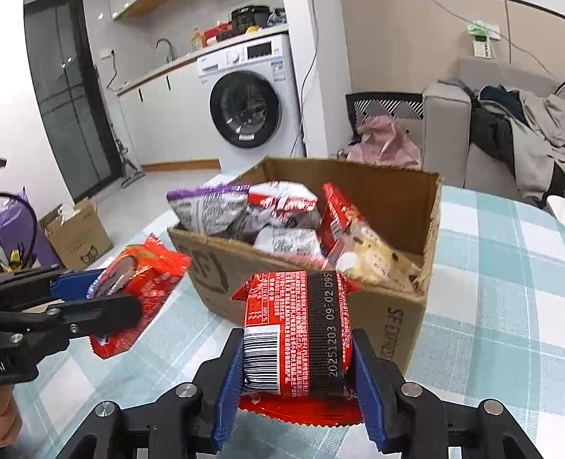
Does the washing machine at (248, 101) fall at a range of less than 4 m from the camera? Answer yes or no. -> yes
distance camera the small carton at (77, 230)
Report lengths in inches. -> approx. 47.0 in
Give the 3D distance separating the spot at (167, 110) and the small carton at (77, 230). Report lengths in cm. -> approx. 120.2 cm
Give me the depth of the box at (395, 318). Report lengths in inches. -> approx. 5.3 in
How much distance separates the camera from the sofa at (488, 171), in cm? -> approx. 88.8 cm
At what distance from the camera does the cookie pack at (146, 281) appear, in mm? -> approx. 141 mm
